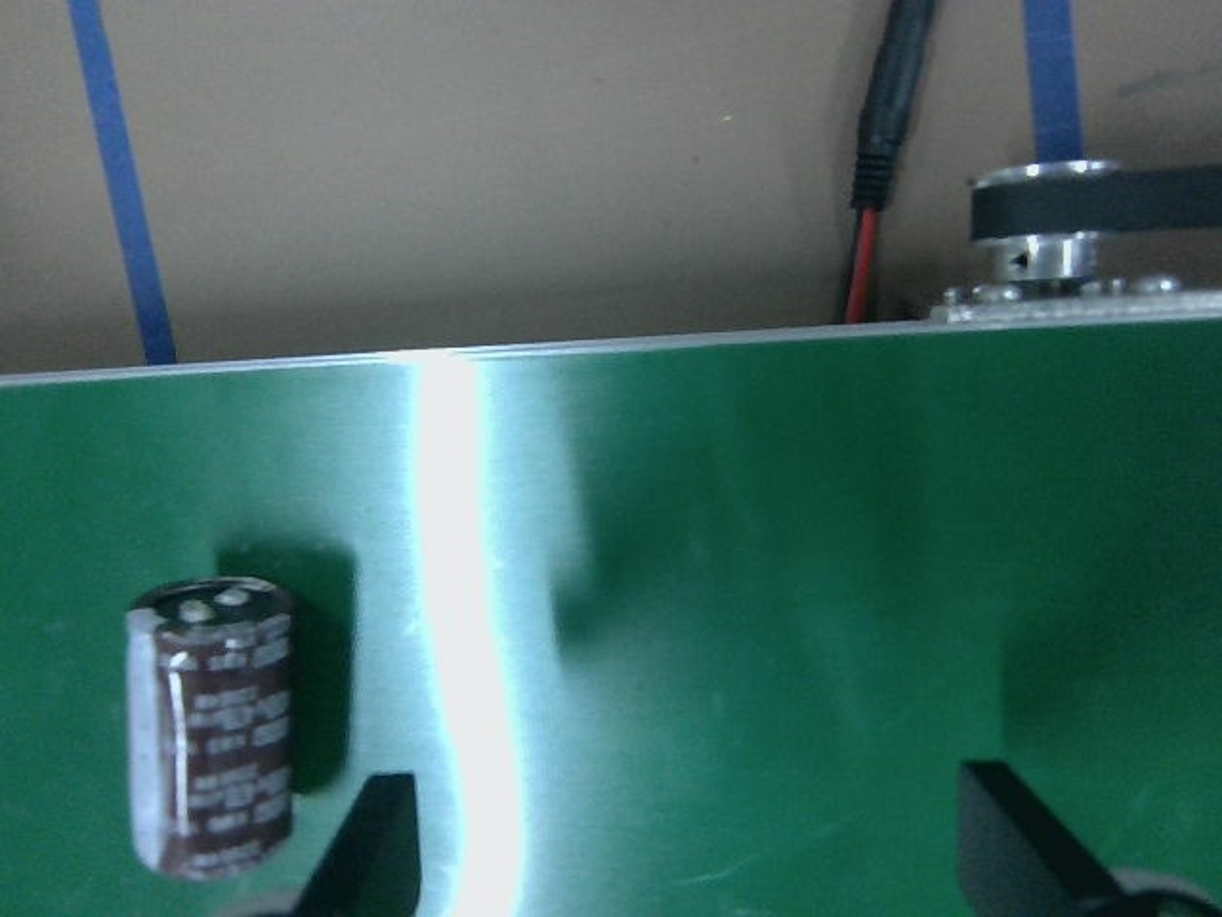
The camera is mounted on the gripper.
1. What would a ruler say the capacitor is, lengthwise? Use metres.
0.059 metres
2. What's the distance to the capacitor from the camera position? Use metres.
0.167 metres
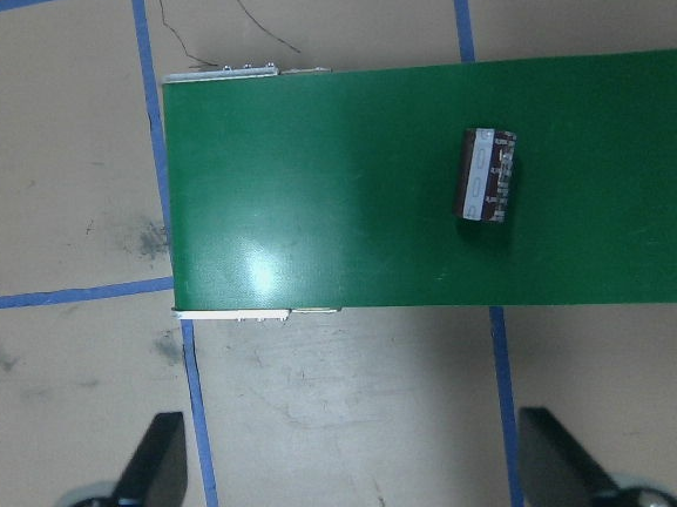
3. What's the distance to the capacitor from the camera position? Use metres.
0.313 metres
